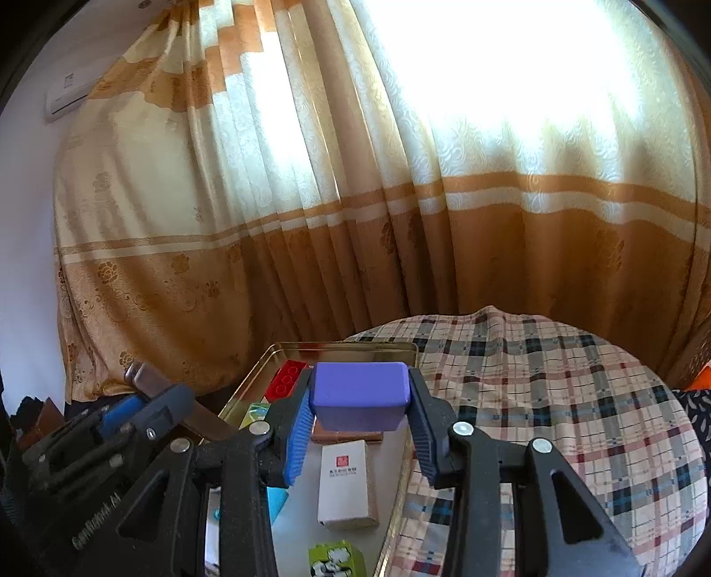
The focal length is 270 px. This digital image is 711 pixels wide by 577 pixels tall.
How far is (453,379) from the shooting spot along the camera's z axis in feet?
0.981

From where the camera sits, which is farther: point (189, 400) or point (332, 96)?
point (332, 96)

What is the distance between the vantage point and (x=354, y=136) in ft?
1.709

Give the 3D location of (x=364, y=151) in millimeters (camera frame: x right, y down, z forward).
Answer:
(12, -342, 537)

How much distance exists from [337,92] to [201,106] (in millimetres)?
926

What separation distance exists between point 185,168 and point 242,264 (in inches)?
20.99

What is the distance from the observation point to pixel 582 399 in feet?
0.665

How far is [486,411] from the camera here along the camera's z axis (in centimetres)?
24.5

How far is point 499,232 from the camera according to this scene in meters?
0.478

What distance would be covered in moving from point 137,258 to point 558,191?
3.972 ft

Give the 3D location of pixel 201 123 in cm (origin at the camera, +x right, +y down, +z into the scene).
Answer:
(-72.7, -84.8, 89.8)

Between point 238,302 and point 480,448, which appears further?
point 238,302

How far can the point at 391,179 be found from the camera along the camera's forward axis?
1.837ft

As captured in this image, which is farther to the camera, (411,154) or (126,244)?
(126,244)

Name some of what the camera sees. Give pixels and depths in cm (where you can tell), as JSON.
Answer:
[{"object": "green block", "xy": [338, 559]}, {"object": "purple block", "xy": [360, 393], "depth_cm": 9.9}, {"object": "plaid cloth", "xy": [556, 400], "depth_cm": 21.8}, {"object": "white box", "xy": [349, 484], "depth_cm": 18.3}]

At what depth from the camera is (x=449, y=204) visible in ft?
1.562

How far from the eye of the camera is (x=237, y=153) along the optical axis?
93.3 cm
